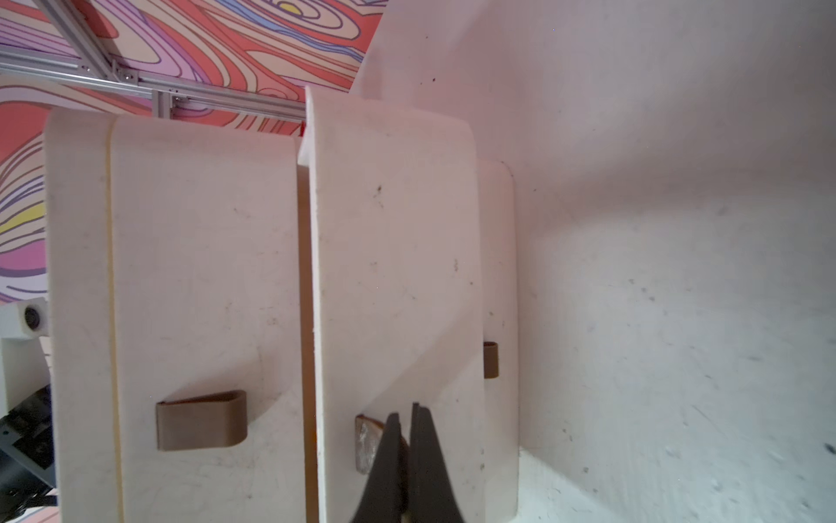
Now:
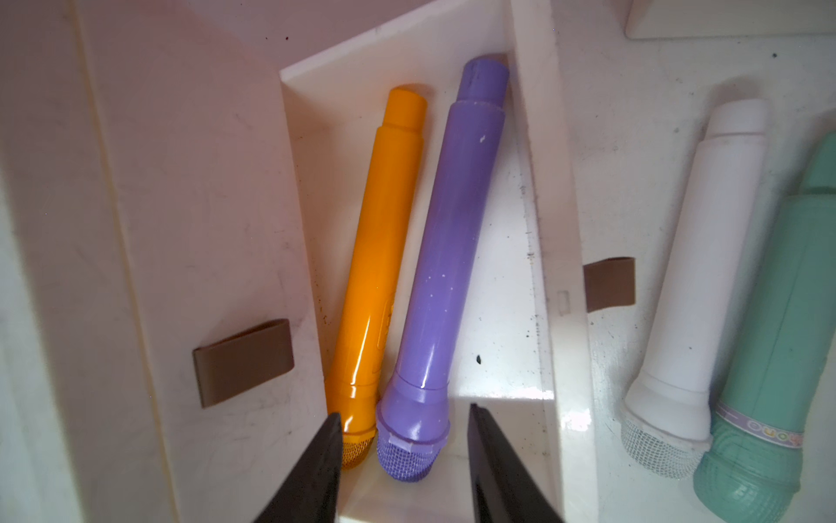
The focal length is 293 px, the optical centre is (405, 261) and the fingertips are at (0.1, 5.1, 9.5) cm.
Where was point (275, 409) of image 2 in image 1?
[234, 470]
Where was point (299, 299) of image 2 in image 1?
[281, 373]
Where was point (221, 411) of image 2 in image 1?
[176, 457]
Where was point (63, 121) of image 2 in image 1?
[87, 245]
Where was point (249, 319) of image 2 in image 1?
[217, 386]
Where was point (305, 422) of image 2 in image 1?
[271, 493]
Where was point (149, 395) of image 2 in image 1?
[113, 429]
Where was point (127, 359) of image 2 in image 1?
[100, 400]
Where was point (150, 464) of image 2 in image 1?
[107, 478]
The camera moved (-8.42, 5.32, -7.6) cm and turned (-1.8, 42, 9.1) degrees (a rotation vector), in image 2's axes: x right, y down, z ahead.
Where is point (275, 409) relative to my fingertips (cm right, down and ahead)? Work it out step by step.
In image 1: (234, 470)
Lens distortion: small
Without the rotation = (234, 470) rotated by (1.8, -42, -9.1) degrees = (-300, 840)
Shift in x = -300 - 275 = -575 px
Pixels from centre = -300 - 405 = -705 px
Depth = (focal length × move right - pixels from centre × move ahead) / shift = (293 × (-8.42) - (-705) × (-7.6)) / (-575) = (-2467.06 - 5358) / (-575) = -7825.06 / (-575) = 13.6 cm
Right of the camera ≈ -6.0 cm
Down from the camera ≈ 6.4 cm
Offset = (right, down, depth) - fingertips = (-6.0, 6.4, 13.6) - (0.1, 5.1, 9.5) = (-6.1, 1.3, 4.1) cm
Would closing now pinch that exact spot? no
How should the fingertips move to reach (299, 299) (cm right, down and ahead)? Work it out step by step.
In image 1: (281, 373)
Lens distortion: small
Without the rotation = (281, 373) rotated by (1.8, -42, -9.1) degrees = (-144, 540)
Shift in x = -144 - 299 = -443 px
Pixels from centre = -144 - 405 = -549 px
Depth = (focal length × move right - pixels from centre × move ahead) / shift = (293 × (-8.42) - (-549) × (-7.6)) / (-443) = (-2467.06 - 4172.4) / (-443) = -6639.46 / (-443) = 15.0 cm
Right of the camera = (x - centre x) × depth / focal length = (299 - 405) × 15.0 / 293 = -5.4 cm
Down from the camera = (y - centre y) × depth / focal length = (299 - 261) × 15.0 / 293 = 1.9 cm
Offset = (right, down, depth) - fingertips = (-5.4, 1.9, 15.0) - (0.1, 5.1, 9.5) = (-5.5, -3.2, 5.5) cm
Would closing now pinch that exact spot? no
